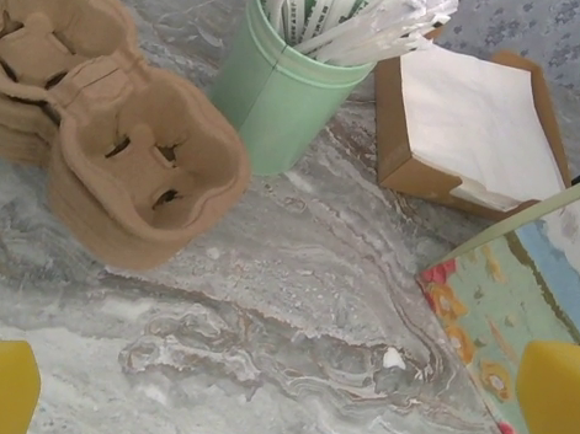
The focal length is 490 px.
- fingertips → the green cup: 0.278 metres.
- the napkin box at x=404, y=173 fingertip range: 0.404 metres.
